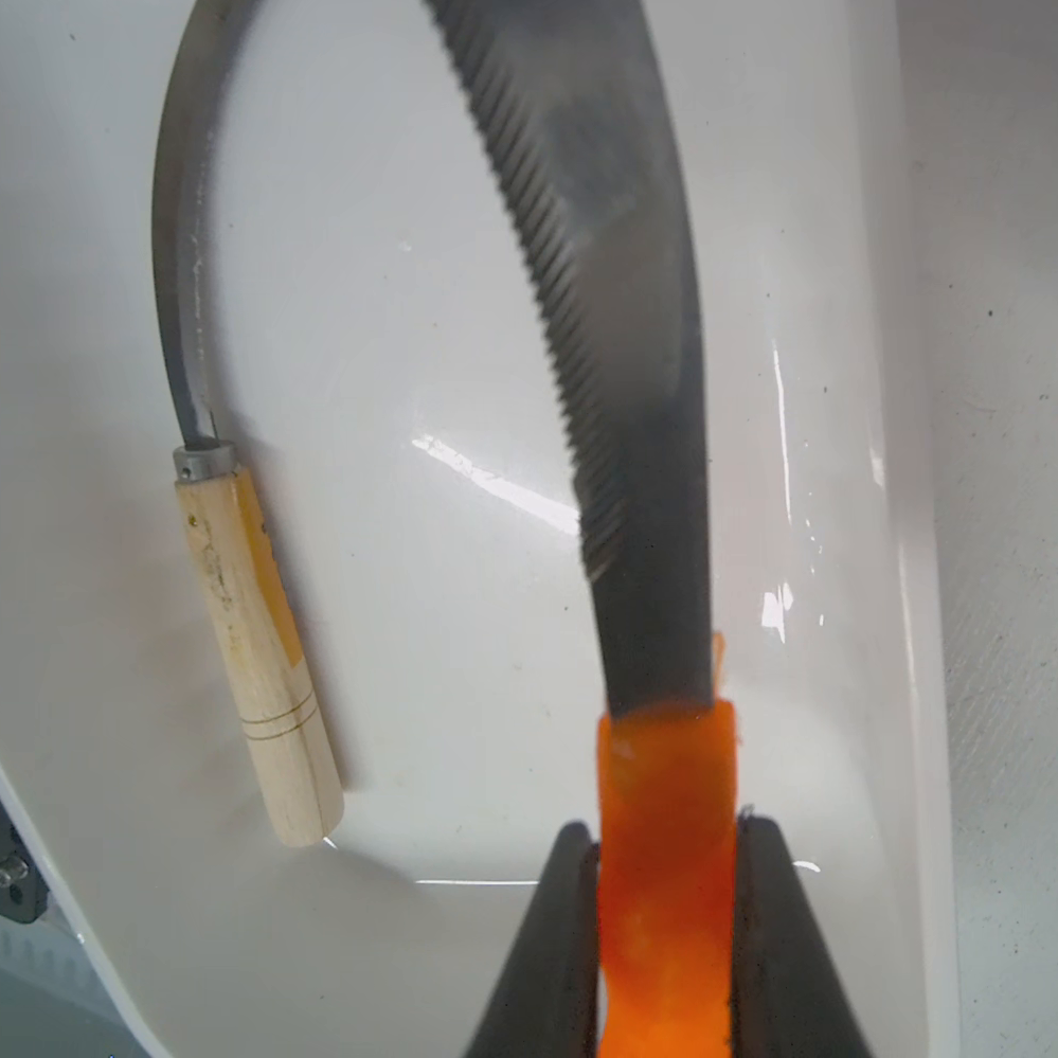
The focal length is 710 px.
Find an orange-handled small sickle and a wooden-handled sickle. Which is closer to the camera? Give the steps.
Orange-handled small sickle: pixel (665, 751), depth ~ 7.8 cm
Wooden-handled sickle: pixel (213, 486), depth ~ 22.0 cm
Comparison: 7.8 < 22.0
Closer to the camera: orange-handled small sickle
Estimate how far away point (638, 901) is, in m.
0.080
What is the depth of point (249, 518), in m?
0.223
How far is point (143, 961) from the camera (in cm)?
20.3
